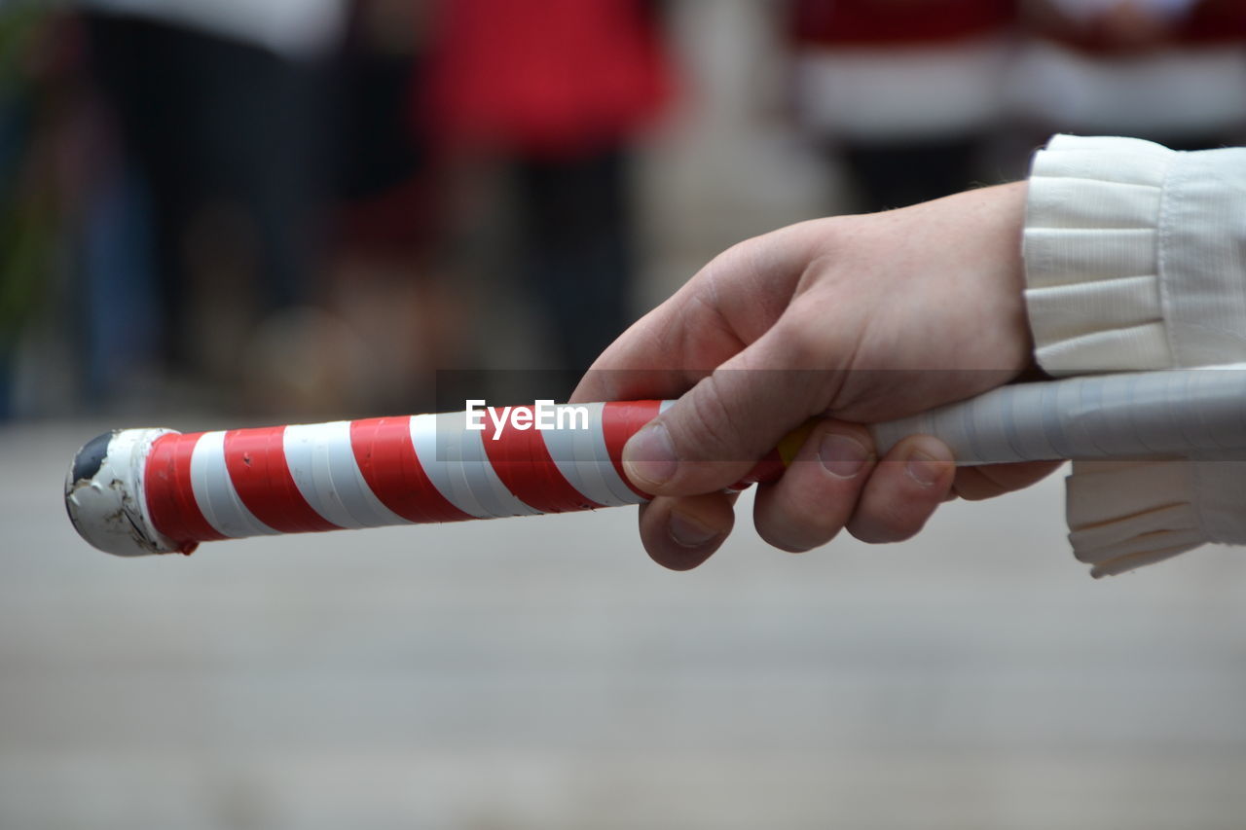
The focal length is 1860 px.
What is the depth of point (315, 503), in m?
0.55
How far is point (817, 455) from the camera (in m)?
0.55
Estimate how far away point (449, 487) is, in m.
0.55
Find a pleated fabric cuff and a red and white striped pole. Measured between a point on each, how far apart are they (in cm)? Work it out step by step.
Pleated fabric cuff: at (1097, 256), depth ≈ 52.0 cm
Red and white striped pole: at (349, 476), depth ≈ 54.9 cm
Gap across the image ≈ 22.3 cm
Depth gap = 54.9 - 52.0 = 2.9 cm
Distance = √(gap across the image² + depth gap²) = √(22.3² + 2.9²) = 22.5 cm
